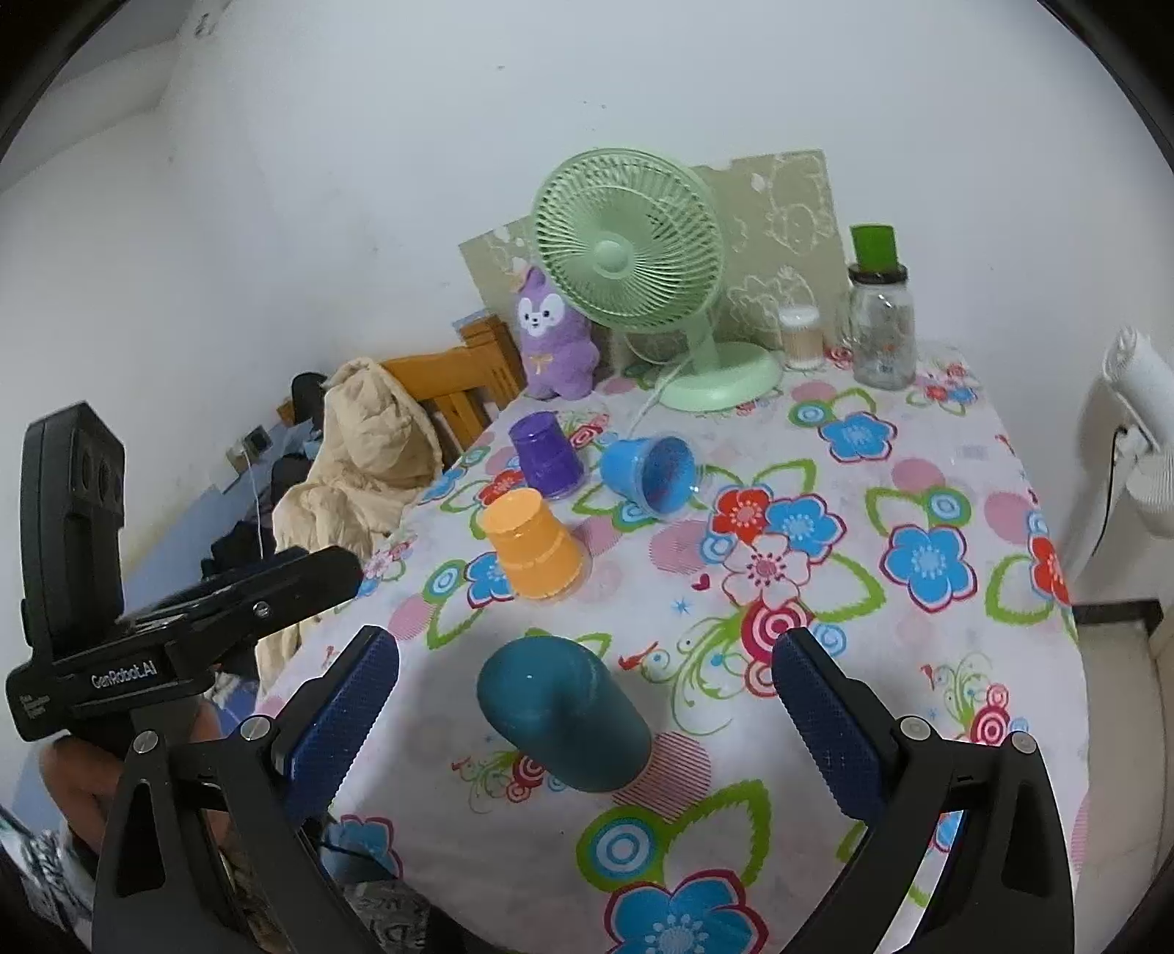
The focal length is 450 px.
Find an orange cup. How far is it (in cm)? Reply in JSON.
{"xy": [544, 561], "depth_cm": 35.3}
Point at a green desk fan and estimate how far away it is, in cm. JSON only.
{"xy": [625, 227], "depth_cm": 37.9}
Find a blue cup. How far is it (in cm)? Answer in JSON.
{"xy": [548, 693], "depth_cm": 17.7}
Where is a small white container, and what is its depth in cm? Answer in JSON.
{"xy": [800, 326], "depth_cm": 48.8}
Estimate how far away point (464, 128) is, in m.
0.522
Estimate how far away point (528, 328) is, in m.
0.651
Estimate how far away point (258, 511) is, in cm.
102.5
